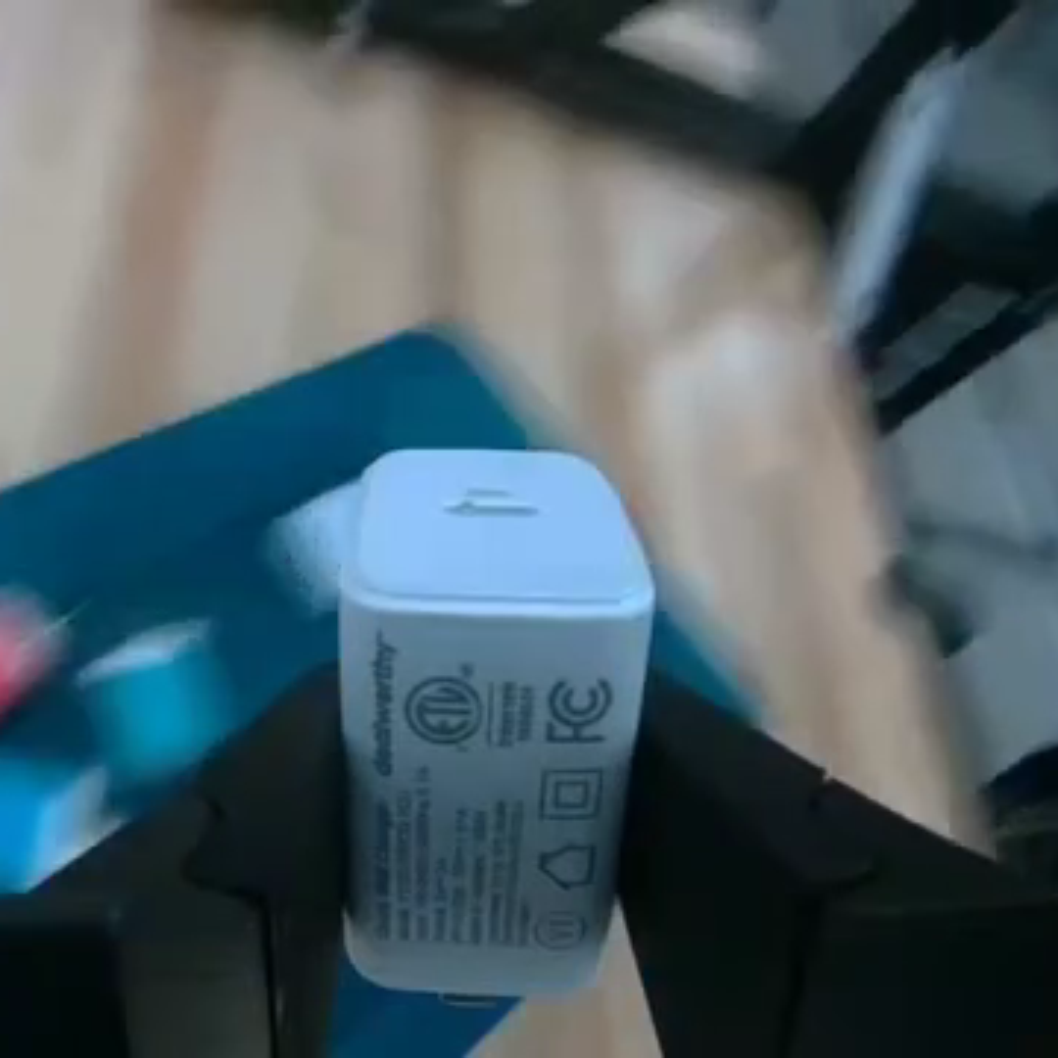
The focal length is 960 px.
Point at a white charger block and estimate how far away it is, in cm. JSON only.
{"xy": [492, 577], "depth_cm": 7.8}
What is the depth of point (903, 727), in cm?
42.6
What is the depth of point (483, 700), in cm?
7.8
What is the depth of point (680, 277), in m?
0.53
